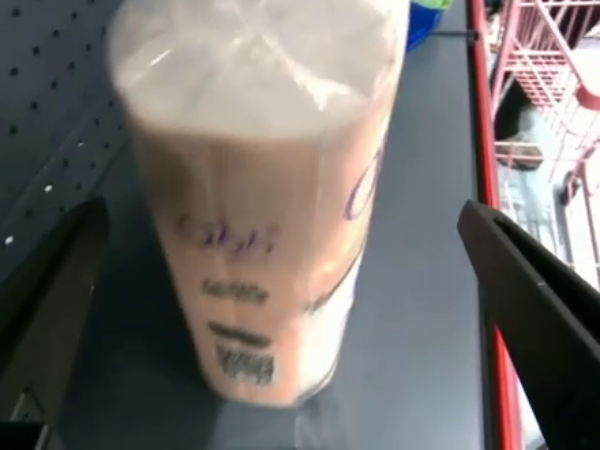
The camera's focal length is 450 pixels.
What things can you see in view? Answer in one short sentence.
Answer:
I can see a plastic-wrapped peach and white package, a dark shelf with a red edge, a perforated back panel, part of a blue and green item, and a pink wire cart.
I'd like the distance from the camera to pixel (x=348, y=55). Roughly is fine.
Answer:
11 cm
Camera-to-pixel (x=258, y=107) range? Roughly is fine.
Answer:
9 cm
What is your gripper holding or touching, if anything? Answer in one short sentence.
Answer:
My gripper doesn't appear to be holding anything; its jaws are open on either side of a wrapped package.
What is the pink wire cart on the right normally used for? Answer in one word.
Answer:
Shopping
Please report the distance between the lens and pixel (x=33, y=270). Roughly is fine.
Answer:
9 cm
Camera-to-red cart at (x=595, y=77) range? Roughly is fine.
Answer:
75 cm
